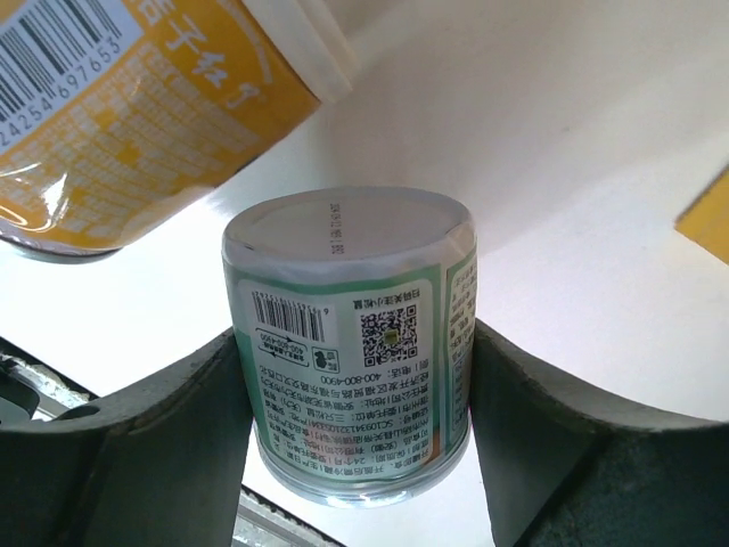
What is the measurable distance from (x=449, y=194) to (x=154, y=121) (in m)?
0.117

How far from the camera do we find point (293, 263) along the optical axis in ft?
0.291

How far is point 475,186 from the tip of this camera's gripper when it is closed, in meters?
0.071

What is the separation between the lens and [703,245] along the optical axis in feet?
0.669

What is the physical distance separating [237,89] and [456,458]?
0.107 meters

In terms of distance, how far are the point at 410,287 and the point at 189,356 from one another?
0.058 m

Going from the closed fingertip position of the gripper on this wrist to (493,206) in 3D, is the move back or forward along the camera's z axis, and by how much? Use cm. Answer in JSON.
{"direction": "forward", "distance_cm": 2.9}

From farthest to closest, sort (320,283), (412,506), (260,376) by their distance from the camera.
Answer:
(412,506), (260,376), (320,283)

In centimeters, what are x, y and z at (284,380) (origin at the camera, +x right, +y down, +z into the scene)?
(-1.9, 2.4, 10.2)

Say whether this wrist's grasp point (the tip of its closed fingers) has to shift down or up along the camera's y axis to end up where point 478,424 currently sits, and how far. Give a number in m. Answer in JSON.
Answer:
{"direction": "down", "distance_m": 0.023}

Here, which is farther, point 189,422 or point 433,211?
point 433,211

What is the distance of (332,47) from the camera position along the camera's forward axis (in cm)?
7.7

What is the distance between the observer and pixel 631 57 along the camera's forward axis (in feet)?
0.499

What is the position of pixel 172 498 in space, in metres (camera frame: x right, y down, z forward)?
(-0.034, 0.039, 0.077)

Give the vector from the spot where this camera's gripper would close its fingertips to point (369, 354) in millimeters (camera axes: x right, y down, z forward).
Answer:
(3, -1, -55)

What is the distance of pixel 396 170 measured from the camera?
15.9 cm

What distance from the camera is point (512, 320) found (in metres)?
0.222

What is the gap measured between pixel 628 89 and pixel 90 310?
0.706ft

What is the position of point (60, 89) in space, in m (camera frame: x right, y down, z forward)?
(-0.048, -0.029, 0.068)

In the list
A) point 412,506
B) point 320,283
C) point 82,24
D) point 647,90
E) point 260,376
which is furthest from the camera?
point 412,506

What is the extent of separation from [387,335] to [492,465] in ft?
0.150

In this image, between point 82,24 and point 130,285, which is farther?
point 130,285

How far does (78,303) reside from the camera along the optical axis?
0.163 m

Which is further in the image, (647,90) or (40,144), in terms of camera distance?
(647,90)

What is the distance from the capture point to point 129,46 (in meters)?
0.066

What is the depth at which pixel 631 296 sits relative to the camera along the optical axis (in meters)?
0.232

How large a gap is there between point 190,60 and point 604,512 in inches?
3.56
